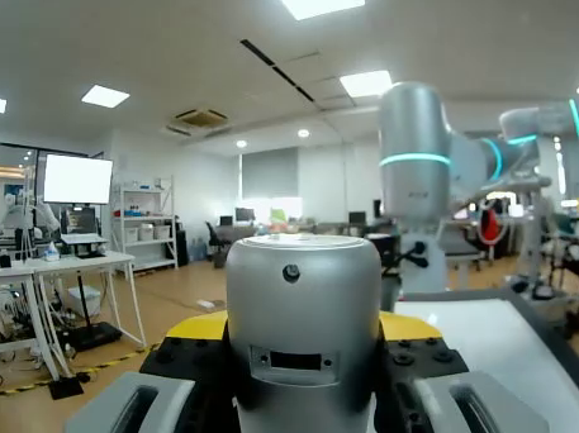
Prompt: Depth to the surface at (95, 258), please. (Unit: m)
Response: ~1.50 m

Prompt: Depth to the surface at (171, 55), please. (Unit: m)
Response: ~2.17 m

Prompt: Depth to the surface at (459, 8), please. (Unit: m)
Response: ~1.38 m

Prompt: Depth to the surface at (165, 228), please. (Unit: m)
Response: ~4.59 m

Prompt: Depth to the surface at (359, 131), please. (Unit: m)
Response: ~4.69 m

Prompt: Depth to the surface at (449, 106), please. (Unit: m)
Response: ~3.47 m

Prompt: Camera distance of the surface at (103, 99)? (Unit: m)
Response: ~2.76 m

